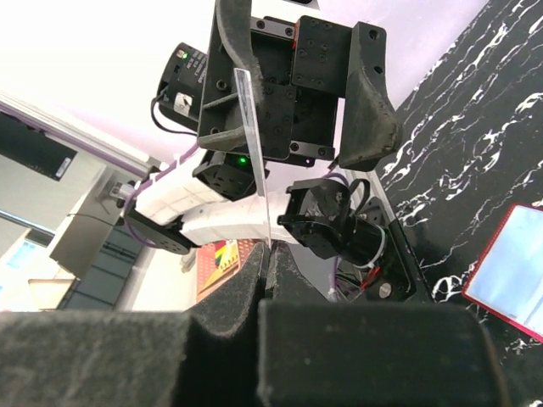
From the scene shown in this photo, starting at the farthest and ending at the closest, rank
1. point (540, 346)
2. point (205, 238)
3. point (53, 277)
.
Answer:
1. point (53, 277)
2. point (205, 238)
3. point (540, 346)

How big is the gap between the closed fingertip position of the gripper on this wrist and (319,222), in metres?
0.282

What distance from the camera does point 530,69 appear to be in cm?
40.8

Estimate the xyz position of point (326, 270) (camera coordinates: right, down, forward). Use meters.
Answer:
(0.091, 0.112, 0.609)

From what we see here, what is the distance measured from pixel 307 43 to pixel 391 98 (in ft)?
1.636

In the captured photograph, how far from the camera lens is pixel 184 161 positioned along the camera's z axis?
464 millimetres

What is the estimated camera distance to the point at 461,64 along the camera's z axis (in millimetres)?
535

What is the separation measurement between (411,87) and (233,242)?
1.746 ft

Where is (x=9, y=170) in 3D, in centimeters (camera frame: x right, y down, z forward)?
(-185.9, -23.8, 268.8)

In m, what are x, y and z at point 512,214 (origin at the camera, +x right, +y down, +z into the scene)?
(0.224, 0.010, 0.330)

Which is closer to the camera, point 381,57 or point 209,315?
point 209,315

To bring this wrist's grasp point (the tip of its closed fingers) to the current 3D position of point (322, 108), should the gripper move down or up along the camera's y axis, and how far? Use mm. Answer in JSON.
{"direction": "up", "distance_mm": 87}

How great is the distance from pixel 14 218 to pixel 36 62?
91.39 inches

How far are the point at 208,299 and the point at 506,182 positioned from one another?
1.259 ft

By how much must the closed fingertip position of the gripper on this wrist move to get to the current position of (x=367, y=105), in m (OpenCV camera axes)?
(0.055, -0.075, 0.058)

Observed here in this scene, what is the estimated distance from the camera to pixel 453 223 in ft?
1.329

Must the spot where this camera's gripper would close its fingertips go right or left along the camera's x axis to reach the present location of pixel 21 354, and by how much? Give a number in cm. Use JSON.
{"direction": "left", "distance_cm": 2.1}

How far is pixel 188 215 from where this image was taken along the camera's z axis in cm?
53.1

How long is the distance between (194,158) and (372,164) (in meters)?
0.261

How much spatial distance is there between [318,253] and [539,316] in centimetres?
24.7

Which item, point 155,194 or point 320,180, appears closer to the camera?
point 320,180

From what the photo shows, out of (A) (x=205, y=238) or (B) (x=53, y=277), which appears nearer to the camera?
(A) (x=205, y=238)

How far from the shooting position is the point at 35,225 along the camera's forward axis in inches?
101.43

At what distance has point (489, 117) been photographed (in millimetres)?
431

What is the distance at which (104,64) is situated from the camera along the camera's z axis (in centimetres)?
66.2

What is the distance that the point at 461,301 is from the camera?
0.349 metres

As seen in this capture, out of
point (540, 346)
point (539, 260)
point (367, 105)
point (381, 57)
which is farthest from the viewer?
point (539, 260)
